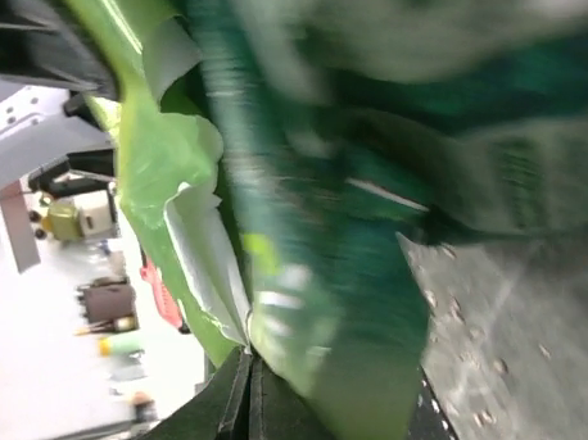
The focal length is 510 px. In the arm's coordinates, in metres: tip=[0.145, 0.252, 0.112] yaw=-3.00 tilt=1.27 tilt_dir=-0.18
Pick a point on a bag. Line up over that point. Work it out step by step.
Bag: at (367, 245)
Where the gripper would land: (535, 298)
Gap right in the image ≈ 0.027 m (measured parallel to the ground, though from here the point appears left of the landing spot)
Gap up in the image ≈ 0.047 m
Image right, in the arm's axes = (cos(yaw), sin(yaw)) = (cos(-3.00), sin(-3.00)) = (-0.990, -0.141)
Image up, in the arm's axes = (-sin(yaw), cos(yaw)) = (0.141, -0.990)
Move = gap right · image right + gap up · image up = 0.027 · (-0.990, -0.141) + 0.047 · (0.141, -0.990) = (-0.020, -0.050) m
New position = tip + move = (0.145, 0.252) + (-0.020, -0.050) = (0.125, 0.202) m
Distance to move = √((-0.020)² + (-0.050)²) = 0.054 m
Lined up before the move (within 0.02 m)? 0.054 ≥ 0.02, so no
